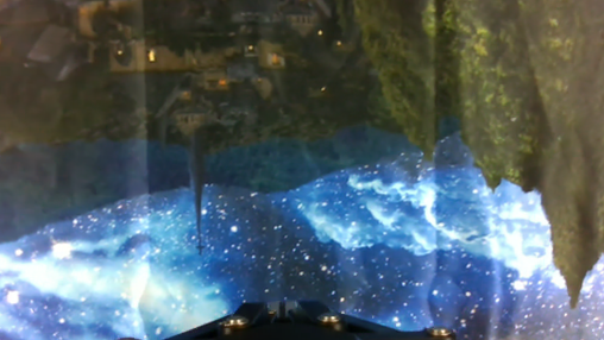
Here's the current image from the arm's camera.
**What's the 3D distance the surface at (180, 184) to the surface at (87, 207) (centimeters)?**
~6.6cm

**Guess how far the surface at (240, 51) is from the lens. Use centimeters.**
~36.9cm

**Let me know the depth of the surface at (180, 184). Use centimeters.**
~37.3cm

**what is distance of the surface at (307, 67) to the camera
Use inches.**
~14.7in

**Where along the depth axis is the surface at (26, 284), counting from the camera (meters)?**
~0.370m

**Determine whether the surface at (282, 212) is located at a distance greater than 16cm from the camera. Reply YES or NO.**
YES

